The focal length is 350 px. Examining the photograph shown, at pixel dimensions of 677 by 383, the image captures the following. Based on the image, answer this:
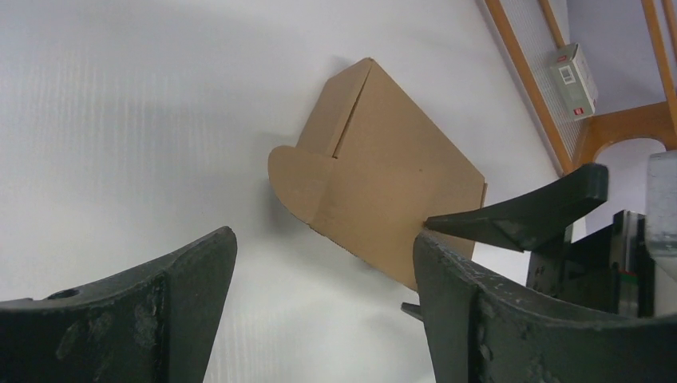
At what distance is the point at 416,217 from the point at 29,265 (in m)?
0.235

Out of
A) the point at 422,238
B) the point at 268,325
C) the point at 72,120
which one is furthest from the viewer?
the point at 268,325

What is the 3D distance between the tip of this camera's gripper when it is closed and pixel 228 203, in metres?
0.105

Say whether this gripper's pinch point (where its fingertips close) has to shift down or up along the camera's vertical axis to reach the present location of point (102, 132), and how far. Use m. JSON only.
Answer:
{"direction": "up", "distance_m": 0.051}

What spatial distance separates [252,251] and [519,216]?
0.173 m

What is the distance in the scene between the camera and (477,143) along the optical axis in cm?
43.1

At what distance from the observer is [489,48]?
0.470 metres

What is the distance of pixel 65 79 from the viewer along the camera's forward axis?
18.0 centimetres

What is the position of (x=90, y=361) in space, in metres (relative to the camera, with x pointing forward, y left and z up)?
(0.063, 0.045, -0.031)

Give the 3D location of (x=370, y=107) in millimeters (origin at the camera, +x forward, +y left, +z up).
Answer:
(244, -23, 61)

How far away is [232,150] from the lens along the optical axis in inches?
9.21

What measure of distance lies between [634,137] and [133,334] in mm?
747

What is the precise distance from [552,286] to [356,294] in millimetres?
145

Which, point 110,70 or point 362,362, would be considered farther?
point 362,362

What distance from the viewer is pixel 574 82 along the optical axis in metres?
0.559

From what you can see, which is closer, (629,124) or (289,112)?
(289,112)

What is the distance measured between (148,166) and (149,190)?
1.4 cm

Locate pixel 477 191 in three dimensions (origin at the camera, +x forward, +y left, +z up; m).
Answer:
(0.327, -0.134, 0.002)

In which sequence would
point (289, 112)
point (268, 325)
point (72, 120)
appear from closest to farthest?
1. point (72, 120)
2. point (268, 325)
3. point (289, 112)

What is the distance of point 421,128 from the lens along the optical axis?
0.280 m

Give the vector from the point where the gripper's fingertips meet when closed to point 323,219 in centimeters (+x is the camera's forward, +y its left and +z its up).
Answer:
(6.1, 0.2, 0.2)

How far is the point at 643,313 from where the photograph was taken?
150mm

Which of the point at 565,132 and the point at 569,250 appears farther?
the point at 565,132

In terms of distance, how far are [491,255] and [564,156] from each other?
0.853 ft

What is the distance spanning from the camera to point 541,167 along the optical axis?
55.2 cm

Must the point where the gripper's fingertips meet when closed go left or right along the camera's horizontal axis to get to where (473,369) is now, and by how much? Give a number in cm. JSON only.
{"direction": "right", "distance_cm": 3.9}

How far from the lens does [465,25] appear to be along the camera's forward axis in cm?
43.4
